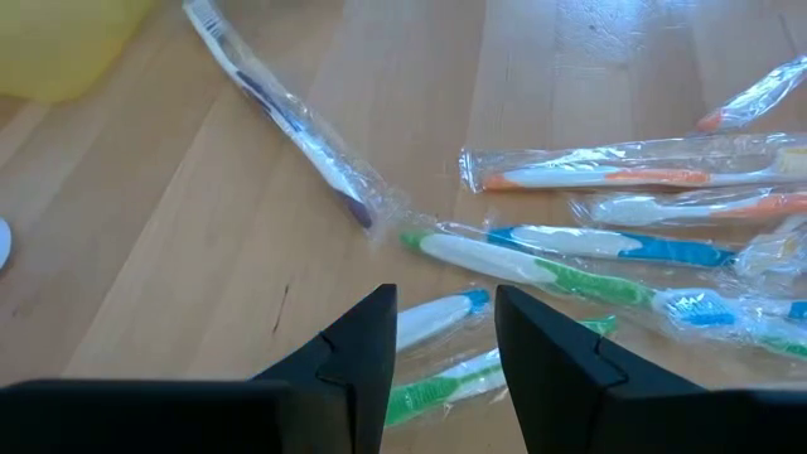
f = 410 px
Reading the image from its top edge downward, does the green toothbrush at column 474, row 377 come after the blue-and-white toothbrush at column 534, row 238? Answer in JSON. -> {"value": "yes"}
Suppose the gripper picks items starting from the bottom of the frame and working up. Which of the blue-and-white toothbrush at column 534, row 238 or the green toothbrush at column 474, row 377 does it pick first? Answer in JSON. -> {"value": "the green toothbrush"}
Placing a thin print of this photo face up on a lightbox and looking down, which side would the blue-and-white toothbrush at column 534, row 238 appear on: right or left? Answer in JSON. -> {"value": "right"}
